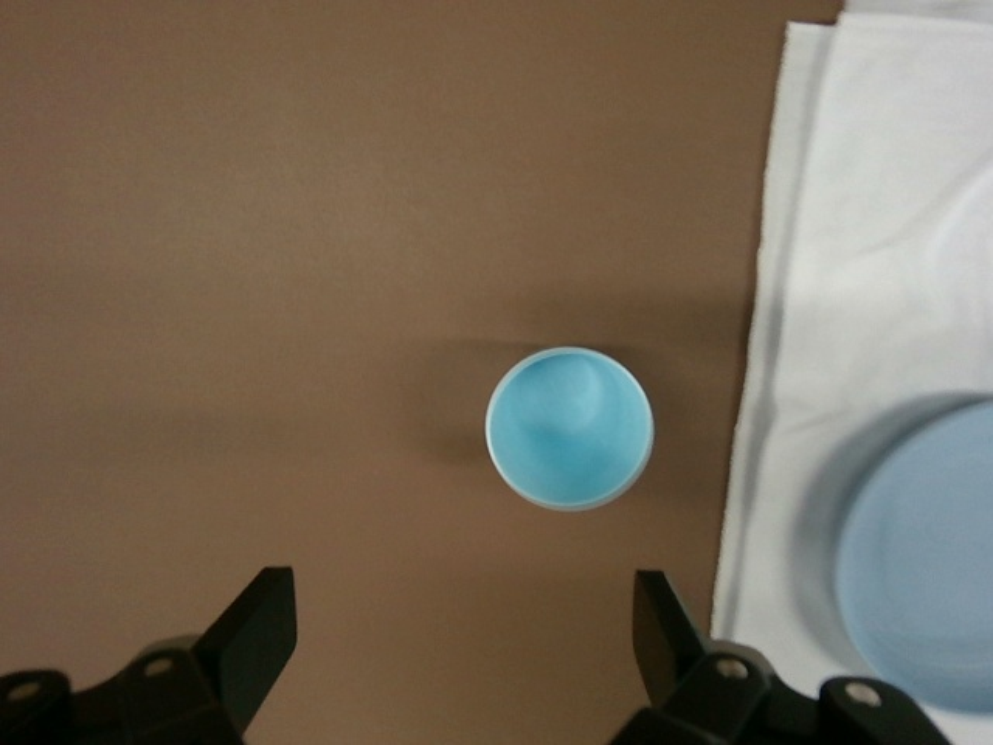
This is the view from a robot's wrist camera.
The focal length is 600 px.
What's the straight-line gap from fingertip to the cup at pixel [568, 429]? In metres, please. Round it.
0.20 metres

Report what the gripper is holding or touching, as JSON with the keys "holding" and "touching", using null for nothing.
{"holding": null, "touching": null}

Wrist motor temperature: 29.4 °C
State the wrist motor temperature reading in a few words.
29.4 °C

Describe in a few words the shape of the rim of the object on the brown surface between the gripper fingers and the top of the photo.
round, like a circle

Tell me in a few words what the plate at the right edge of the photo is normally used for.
serving or holding food

